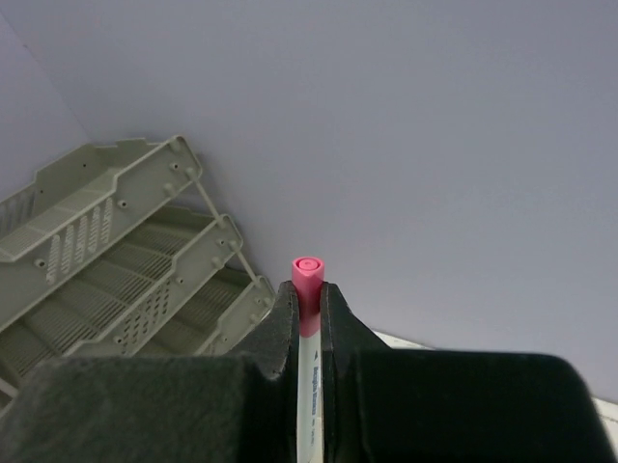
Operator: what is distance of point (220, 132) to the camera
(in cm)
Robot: In camera coordinates, point (220, 132) has a depth of 36.7 cm.
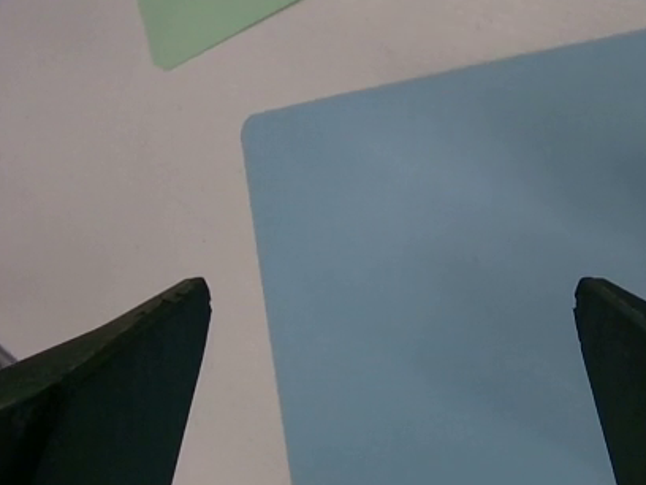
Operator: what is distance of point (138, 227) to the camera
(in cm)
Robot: In camera coordinates, point (138, 227) has a depth of 40.5 cm.
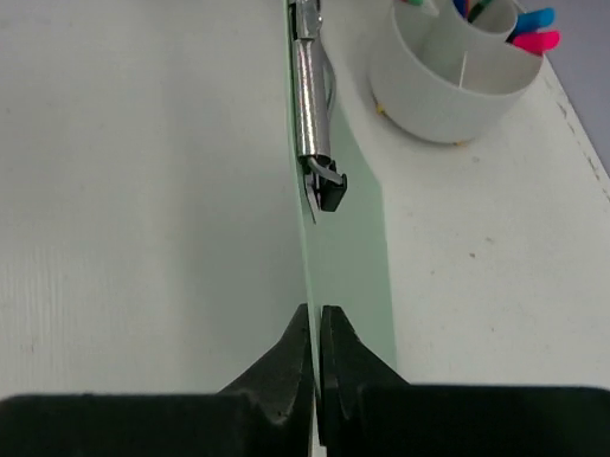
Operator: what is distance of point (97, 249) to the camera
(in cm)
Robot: In camera coordinates, point (97, 249) has a depth of 37.1 cm.
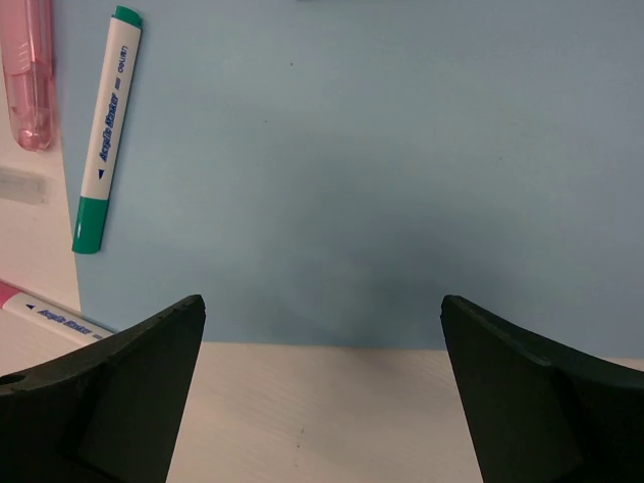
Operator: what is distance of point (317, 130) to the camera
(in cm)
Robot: In camera coordinates, point (317, 130) has a depth of 18.2 cm.
